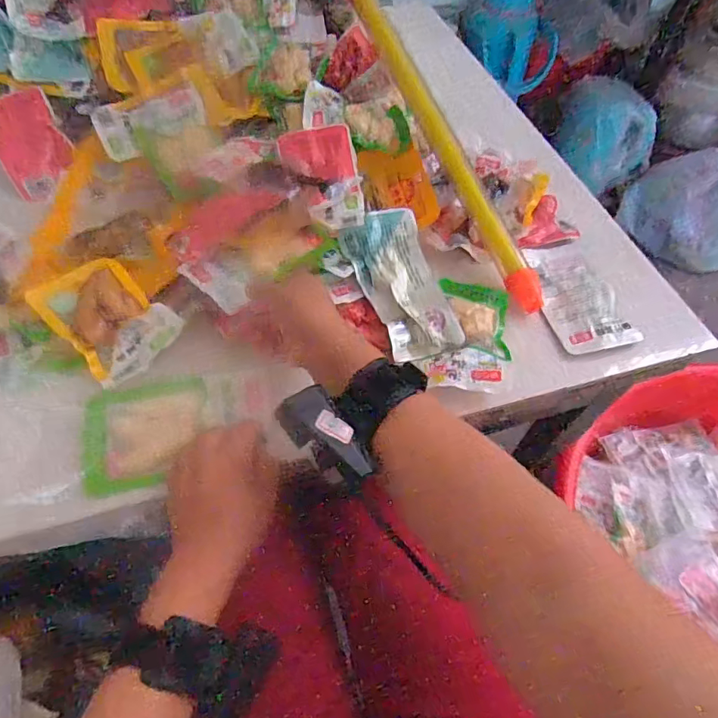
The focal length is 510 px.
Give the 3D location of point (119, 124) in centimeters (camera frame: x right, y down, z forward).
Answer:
(-26.3, -25.8, 56.9)

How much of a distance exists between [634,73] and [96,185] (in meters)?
1.028

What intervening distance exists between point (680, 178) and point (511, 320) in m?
0.924

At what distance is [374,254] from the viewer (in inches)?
19.64

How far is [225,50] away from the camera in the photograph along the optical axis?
59.6 cm

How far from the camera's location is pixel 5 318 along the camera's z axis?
0.449 metres

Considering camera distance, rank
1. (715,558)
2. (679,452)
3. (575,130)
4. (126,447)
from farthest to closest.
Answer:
(575,130), (679,452), (715,558), (126,447)

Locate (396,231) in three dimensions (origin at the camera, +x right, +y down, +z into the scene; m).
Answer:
(0.037, -0.128, 0.510)

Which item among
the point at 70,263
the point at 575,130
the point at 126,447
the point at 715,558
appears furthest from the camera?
the point at 575,130

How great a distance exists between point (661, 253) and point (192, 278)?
119.7 centimetres

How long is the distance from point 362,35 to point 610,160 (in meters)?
0.773

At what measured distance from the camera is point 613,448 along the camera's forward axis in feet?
2.715

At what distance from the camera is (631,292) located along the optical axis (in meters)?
0.584

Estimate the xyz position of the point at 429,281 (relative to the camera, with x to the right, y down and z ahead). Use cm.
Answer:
(6.8, -7.5, 49.4)

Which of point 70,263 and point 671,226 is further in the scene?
point 671,226

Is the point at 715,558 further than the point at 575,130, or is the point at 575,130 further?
the point at 575,130

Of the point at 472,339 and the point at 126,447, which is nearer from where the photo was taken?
the point at 126,447

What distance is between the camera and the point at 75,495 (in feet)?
1.243

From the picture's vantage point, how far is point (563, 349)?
1.606 feet

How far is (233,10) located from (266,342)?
42.9 centimetres

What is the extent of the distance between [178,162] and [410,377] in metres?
0.356

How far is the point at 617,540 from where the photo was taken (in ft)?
2.421

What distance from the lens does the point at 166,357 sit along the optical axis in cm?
43.1
